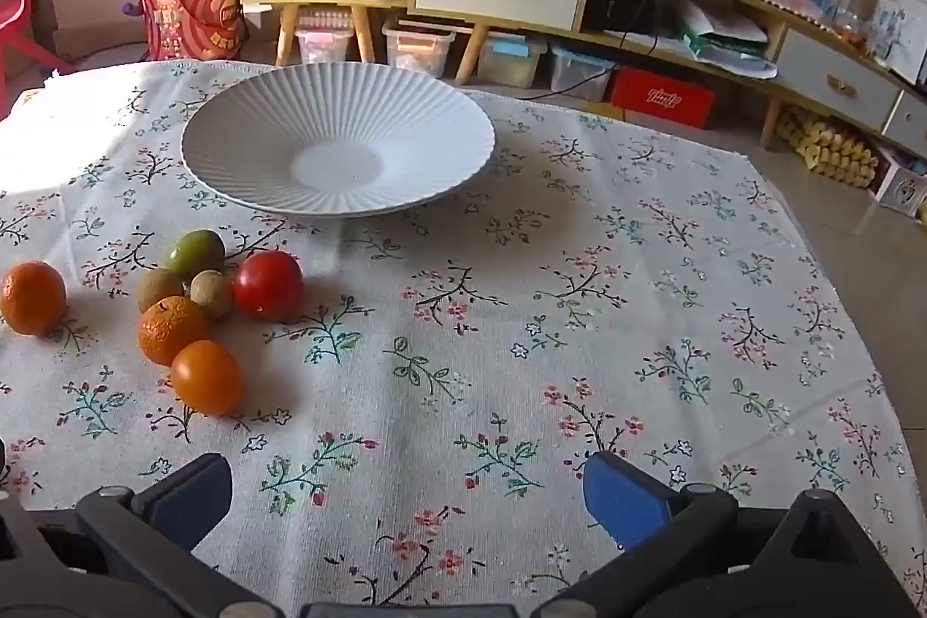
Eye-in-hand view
Toward the white ribbed bowl at (328,139): does the red tomato at (266,284) go closer to the camera or farther from the camera?
Answer:
farther
Judging by the image, which way, down or up, should the orange at (31,294) go to reach the white ribbed bowl at (328,139)?
Answer:
up
camera-relative depth of the orange at (31,294) versus the white ribbed bowl at (328,139): closer or farther?
Answer:
closer
